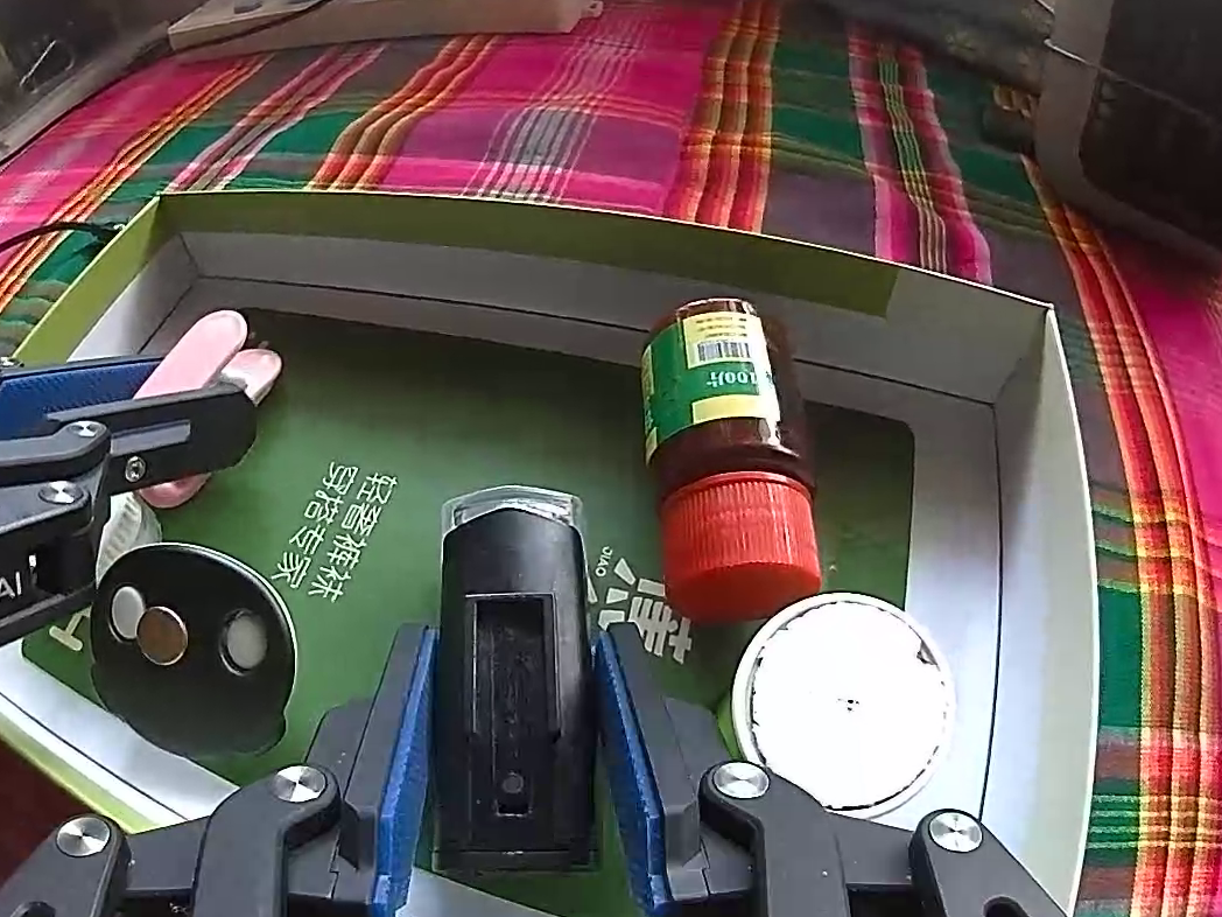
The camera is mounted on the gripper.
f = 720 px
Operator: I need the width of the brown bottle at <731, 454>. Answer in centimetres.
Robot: 2.6 centimetres
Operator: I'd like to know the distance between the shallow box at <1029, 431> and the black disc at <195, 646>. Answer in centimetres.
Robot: 17.3 centimetres
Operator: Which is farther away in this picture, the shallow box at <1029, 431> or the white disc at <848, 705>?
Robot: the shallow box
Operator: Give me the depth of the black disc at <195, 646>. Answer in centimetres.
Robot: 11.9 centimetres
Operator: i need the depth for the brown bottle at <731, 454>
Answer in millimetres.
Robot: 115 millimetres
